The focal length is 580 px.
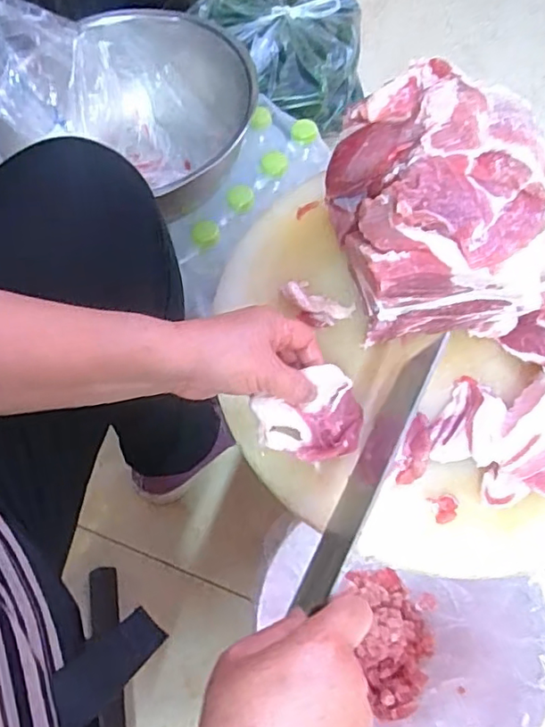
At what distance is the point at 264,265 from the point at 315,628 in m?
0.370

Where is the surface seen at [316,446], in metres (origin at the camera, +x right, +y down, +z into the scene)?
(0.033, 0.063, 0.436)

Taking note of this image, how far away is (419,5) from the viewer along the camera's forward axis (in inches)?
46.20

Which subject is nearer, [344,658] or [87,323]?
[344,658]

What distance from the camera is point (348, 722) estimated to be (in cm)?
25.4

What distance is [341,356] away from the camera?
49.5 centimetres

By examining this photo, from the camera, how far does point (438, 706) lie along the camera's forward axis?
51.3cm

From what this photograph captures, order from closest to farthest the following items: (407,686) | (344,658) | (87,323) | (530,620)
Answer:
(344,658), (87,323), (530,620), (407,686)

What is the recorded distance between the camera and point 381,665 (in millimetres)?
585

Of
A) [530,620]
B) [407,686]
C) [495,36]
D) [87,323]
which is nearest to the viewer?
[87,323]

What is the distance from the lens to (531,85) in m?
1.038

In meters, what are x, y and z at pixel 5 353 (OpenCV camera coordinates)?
(-0.157, -0.006, 0.340)

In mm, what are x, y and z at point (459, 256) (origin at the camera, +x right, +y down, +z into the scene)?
(134, -77, 414)

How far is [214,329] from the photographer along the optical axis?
15.02 inches

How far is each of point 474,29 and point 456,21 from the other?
1.77 inches

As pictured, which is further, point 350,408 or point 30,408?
point 350,408

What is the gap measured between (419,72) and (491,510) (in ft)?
1.184

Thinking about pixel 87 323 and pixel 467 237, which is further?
pixel 467 237

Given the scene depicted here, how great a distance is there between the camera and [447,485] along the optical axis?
1.449ft

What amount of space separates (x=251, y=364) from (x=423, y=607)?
409 mm

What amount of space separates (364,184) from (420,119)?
6.4cm

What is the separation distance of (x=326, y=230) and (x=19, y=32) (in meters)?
0.371

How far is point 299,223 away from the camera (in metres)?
0.567
